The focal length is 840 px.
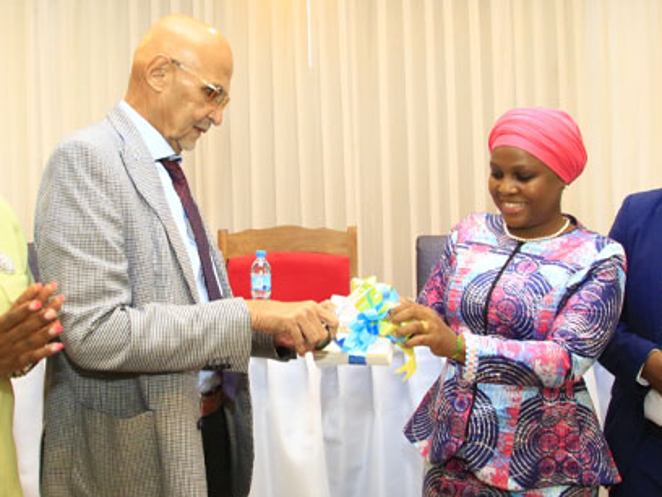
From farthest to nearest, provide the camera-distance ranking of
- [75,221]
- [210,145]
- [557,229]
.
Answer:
[210,145], [557,229], [75,221]

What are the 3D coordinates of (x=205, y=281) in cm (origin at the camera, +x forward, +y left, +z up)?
(169, 25, -7)

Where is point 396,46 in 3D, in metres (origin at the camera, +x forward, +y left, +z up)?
(5.70, -0.44, 1.35)

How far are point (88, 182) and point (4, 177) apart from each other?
15.1ft

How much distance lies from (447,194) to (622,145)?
48.3 inches

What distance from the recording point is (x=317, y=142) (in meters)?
5.72

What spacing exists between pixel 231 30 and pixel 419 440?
414 centimetres

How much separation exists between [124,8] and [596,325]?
15.0 ft

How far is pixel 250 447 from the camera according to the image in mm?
1769

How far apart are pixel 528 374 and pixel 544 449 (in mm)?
174

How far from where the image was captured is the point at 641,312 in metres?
2.05

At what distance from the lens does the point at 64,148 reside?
1.53 meters

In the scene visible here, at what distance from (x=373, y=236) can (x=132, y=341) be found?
4.39m

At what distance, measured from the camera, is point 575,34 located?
5761mm

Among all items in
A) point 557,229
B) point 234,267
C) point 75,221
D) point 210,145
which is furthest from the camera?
point 210,145

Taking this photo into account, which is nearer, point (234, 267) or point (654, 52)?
point (234, 267)

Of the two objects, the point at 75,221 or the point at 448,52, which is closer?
the point at 75,221

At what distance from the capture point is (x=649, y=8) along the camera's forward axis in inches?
228

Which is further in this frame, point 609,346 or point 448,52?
point 448,52

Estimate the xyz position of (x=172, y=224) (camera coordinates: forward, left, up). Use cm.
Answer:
(158, 30, 4)

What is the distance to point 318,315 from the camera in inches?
68.1

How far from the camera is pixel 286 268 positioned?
13.3ft

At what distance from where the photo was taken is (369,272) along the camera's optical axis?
19.0 feet
